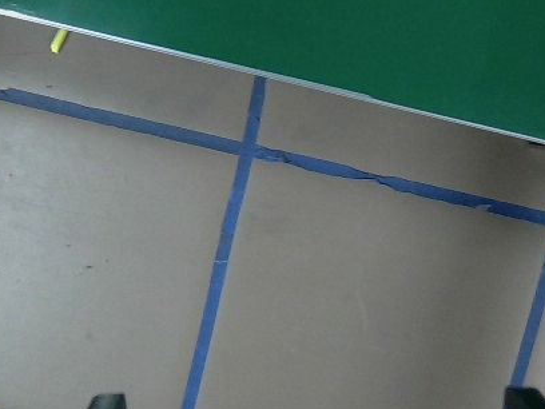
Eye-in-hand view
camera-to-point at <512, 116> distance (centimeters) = 38
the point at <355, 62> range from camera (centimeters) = 37
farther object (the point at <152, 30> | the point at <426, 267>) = point at <426, 267>
